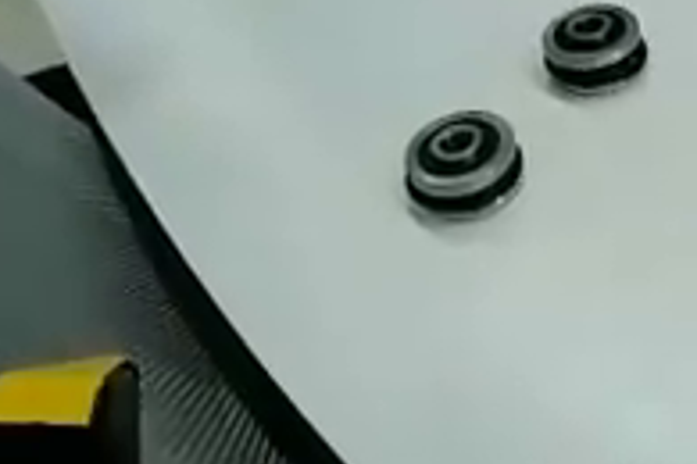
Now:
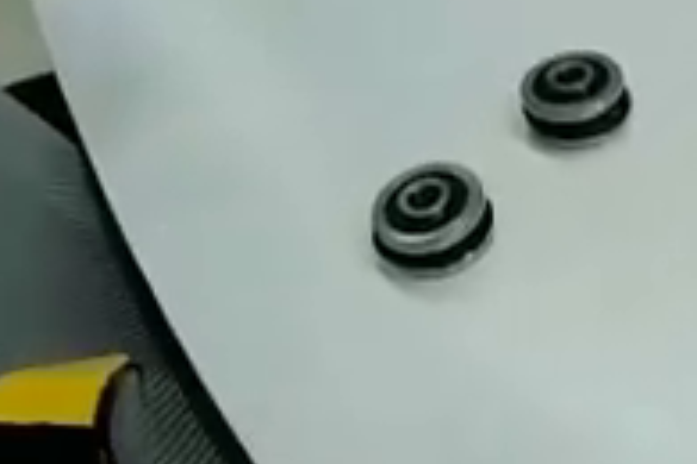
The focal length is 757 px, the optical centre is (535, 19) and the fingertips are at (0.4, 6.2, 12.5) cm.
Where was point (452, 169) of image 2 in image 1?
[482, 116]
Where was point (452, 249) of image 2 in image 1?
[484, 192]
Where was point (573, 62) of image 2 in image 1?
[591, 14]
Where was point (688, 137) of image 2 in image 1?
out of view
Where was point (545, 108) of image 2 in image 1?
[565, 57]
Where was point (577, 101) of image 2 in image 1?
[595, 50]
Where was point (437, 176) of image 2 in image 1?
[469, 123]
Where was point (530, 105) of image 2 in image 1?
[551, 54]
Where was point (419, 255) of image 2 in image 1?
[453, 198]
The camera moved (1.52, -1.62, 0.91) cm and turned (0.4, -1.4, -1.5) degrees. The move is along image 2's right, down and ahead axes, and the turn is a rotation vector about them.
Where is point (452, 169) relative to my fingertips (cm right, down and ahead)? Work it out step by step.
In image 1: (482, 116)
Lens distortion: small
Corrected for the turn = (482, 116) rotated by (-0.4, 1.4, 1.5) degrees = (498, 120)
Parallax in y = 120 - 169 = -49 px
Pixels from centre = 120 - 19 = 101 px
Depth = (focal length · move down - pixels from centre · move ahead) / parallax = (757 · (-1.62) - 101 · 0.91) / (-49) = (-1226.34 - 91.91) / (-49) = -1318.25 / (-49) = 26.9 cm
Right of the camera = (x - centre x) · depth / focal length = (452 - 535) · 26.9 / 757 = -2.9 cm
Down from the camera = (y - centre y) · depth / focal length = (169 - 19) · 26.9 / 757 = 5.3 cm
From the fingertips = (right, down, depth) - fingertips = (-2.9, 5.3, 26.9) - (0.4, 6.2, 12.5) = (-3.3, -0.9, 14.4) cm
Between the fingers? no
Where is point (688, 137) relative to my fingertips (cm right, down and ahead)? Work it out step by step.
In image 1: out of view, so can't triangulate
Estimated depth ≈ 28.8 cm
Right of the camera = (x - centre x) · depth / focal length = (688 - 535) · 28.8 / 757 = 5.8 cm
Down from the camera = (y - centre y) · depth / focal length = (137 - 19) · 28.8 / 757 = 4.5 cm
From the fingertips = (right, down, depth) - fingertips = (5.8, 4.5, 28.8) - (0.4, 6.2, 12.5) = (5.4, -1.7, 16.3) cm
Between the fingers? no
